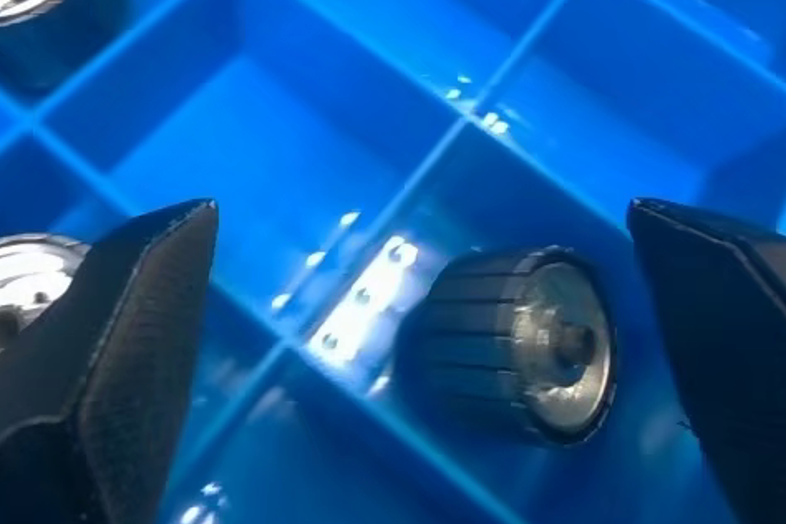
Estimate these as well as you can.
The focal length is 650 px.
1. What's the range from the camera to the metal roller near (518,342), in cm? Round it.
approximately 10 cm
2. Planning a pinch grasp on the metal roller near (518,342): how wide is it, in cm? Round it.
approximately 4 cm
